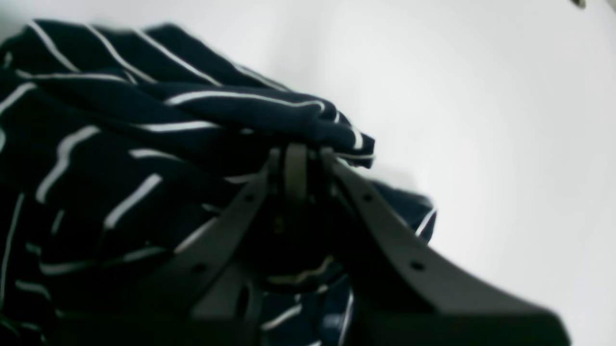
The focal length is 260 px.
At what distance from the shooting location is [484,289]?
5.1 centimetres

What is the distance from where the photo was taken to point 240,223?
0.072m

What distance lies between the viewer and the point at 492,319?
0.119ft

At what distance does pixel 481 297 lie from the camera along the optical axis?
49 millimetres

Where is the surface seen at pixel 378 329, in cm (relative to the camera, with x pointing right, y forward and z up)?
(1.0, 3.6, -2.1)

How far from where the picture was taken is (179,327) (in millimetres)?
37

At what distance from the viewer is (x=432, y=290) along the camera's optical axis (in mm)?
50

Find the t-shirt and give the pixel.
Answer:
[120, 119]

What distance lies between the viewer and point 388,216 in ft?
0.245

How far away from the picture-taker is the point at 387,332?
3.6cm
